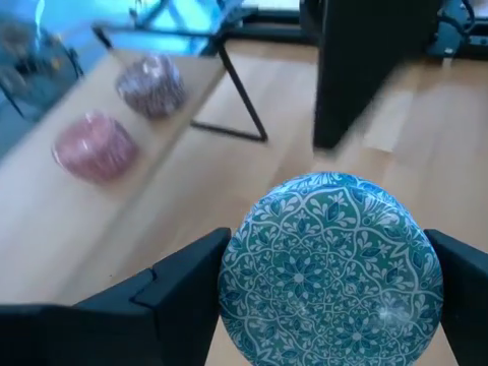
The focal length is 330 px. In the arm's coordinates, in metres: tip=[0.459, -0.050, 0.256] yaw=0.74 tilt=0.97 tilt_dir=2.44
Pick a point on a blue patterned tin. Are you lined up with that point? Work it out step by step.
Blue patterned tin: pixel (330, 268)
Where the gripper would land, going straight down: (324, 243)
Error right in the picture: about 0.004 m
Error up in the picture: about -0.017 m
Picture right, in the arm's axes = (cos(yaw), sin(yaw)) = (cos(0.74), sin(0.74)) = (0.738, 0.674)
Picture up, in the arm's axes = (-sin(yaw), cos(yaw)) = (-0.674, 0.738)
Move = error right * picture right + error up * picture up = 0.004 * (0.738, 0.674) + (-0.017) * (-0.674, 0.738) = (0.014, -0.010) m
Goal = tip + move = (0.459, -0.050) + (0.014, -0.010) = (0.473, -0.060) m
Distance to move = sqrt(0.014^2 + (-0.010)^2) = 0.017 m
Lined up (within 0.02 m)? 0.017 < 0.02, so yes
